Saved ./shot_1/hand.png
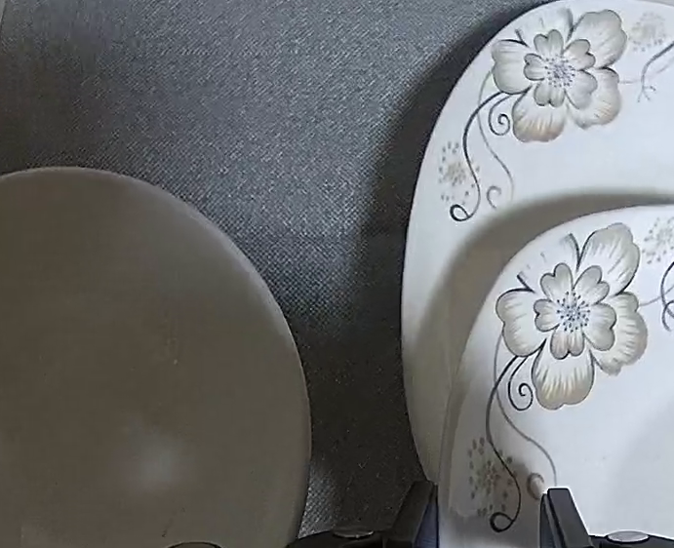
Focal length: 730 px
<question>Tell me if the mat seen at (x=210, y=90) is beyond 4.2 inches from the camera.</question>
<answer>Yes</answer>
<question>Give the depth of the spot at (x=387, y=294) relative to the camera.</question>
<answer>8.2 inches</answer>
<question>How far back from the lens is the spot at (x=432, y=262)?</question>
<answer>7.5 inches</answer>
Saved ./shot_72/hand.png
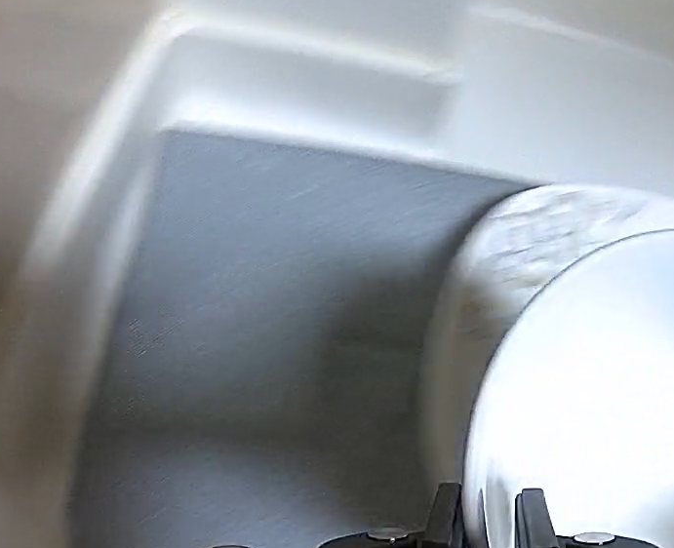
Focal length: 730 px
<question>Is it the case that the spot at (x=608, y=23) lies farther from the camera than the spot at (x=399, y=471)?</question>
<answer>Yes</answer>
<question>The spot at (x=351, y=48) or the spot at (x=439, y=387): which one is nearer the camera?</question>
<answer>The spot at (x=439, y=387)</answer>
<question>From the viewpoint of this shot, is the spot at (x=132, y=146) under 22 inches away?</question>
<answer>Yes</answer>
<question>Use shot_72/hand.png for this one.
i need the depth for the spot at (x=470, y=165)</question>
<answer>14.8 inches</answer>
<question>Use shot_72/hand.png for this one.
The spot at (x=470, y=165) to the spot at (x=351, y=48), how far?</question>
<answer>3.5 inches</answer>
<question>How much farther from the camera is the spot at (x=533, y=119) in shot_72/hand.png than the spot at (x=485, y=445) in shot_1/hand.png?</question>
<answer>9.7 inches</answer>
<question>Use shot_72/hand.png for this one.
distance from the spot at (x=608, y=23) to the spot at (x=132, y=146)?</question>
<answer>12.2 inches</answer>
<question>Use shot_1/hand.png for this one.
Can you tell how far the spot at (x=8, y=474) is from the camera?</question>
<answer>6.1 inches</answer>
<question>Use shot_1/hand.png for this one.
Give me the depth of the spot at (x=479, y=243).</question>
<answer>7.8 inches</answer>
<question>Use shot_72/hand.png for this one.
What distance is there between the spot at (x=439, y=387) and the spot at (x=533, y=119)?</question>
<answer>7.7 inches</answer>
